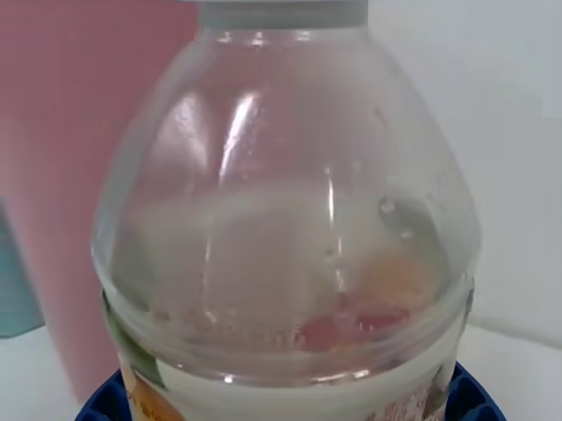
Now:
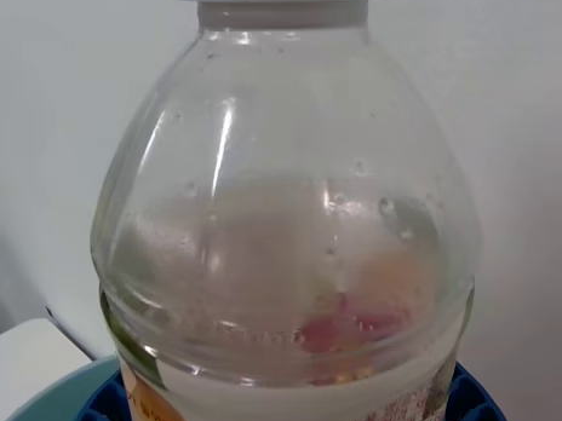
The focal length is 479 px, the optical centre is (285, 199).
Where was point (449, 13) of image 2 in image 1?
out of view
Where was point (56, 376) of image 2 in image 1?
out of view
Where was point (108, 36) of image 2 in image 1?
out of view
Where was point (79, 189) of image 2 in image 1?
out of view
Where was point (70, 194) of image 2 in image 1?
out of view
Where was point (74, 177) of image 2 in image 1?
out of view
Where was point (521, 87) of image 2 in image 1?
out of view
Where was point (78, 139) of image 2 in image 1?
out of view
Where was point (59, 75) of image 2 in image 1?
out of view
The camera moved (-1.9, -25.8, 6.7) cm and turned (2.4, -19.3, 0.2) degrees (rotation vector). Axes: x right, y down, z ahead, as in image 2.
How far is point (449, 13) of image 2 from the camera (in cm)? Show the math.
Same point in image 1: out of view, so can't triangulate
Depth by eye: about 18.9 cm
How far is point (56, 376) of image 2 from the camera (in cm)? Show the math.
Same point in image 1: out of view, so can't triangulate
Depth by eye: about 67.3 cm
